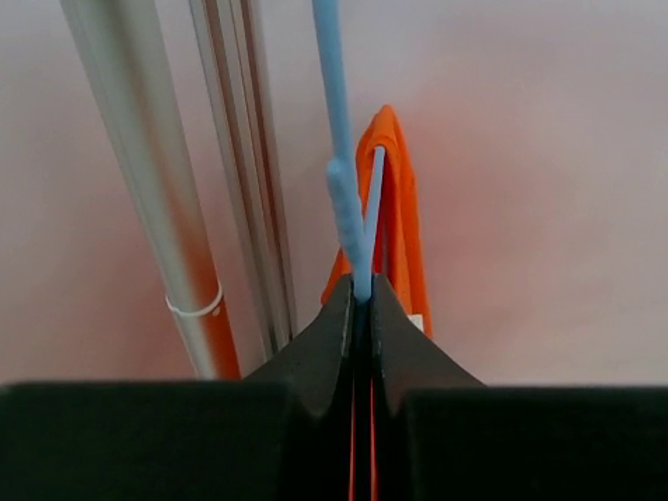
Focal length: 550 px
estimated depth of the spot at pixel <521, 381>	52.2 centimetres
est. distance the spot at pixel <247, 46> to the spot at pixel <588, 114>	21.4 centimetres
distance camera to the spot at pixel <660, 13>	24.6 centimetres
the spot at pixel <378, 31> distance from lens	31.5 centimetres
